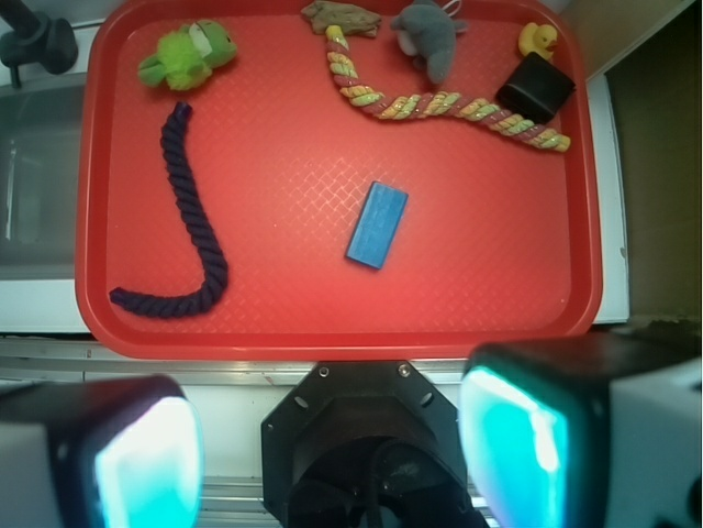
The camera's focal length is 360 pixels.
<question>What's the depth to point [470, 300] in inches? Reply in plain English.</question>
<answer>Looks like 11.1 inches.</answer>
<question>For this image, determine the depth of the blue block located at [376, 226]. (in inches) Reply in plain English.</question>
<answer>The depth is 10.7 inches.</answer>
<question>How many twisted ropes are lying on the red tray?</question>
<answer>There are two twisted ropes on the tray.</answer>
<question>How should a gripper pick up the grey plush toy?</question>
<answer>Grip its soft body gently.</answer>
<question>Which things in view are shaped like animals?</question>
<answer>A green plush toy, a grey plush toy and a yellow duck.</answer>
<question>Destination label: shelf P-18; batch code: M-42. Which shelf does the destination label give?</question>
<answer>Shelf P-18.</answer>
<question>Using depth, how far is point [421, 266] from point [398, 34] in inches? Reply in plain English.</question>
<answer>Roughly 7.3 inches.</answer>
